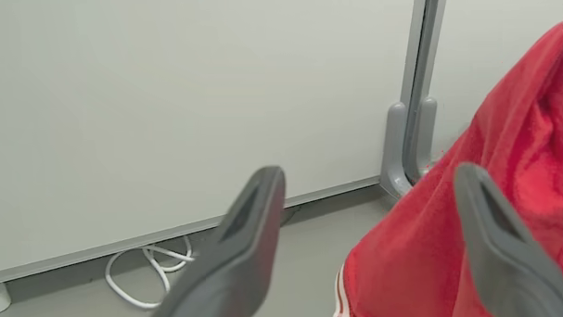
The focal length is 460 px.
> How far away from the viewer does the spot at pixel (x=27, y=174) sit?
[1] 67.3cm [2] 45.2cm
1
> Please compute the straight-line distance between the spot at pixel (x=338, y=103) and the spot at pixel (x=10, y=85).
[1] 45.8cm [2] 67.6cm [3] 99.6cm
1
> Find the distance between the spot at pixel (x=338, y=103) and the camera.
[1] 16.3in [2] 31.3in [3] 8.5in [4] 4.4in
2
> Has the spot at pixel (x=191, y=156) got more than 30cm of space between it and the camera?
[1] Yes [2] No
1
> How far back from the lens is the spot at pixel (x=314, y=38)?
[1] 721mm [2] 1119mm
1
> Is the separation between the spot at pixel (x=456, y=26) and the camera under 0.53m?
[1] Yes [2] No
2
